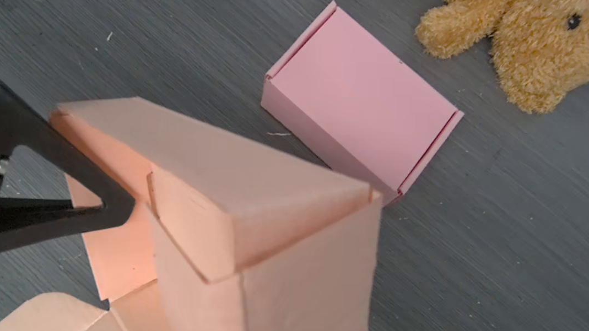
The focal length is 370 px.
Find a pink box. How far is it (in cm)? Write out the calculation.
Position in the image: (363, 111)
Edge pixels: (290, 48), (425, 165)
Apparent size = √((425 - 290)² + (165 - 48)²) = 179 px
Real size ≈ 15.4 cm
Distance from the camera = focal length × real size / apparent size = 370 × 15.4 / 179 = 31.8 cm
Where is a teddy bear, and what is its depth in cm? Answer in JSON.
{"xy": [573, 24], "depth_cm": 32.9}
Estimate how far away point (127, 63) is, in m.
0.36
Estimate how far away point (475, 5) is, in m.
0.37
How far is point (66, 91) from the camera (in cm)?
34.2
